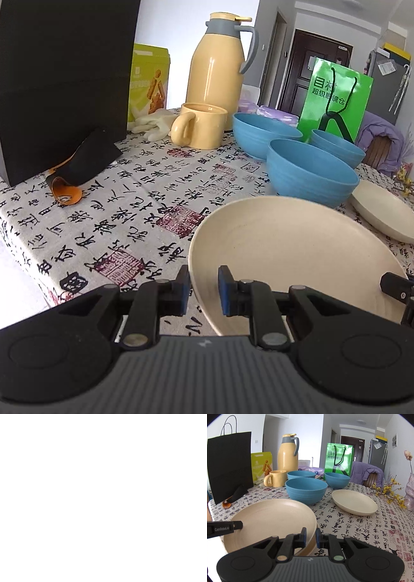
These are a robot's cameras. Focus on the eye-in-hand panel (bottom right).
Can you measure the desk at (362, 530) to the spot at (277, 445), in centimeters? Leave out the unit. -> 407.5
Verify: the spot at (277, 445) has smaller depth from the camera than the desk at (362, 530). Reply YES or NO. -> NO.
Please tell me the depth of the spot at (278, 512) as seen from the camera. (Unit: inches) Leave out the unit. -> 8.9
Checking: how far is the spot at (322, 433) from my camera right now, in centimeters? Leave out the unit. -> 220.8
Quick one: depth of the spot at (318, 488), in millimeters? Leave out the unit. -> 381
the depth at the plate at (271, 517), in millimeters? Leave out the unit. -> 213
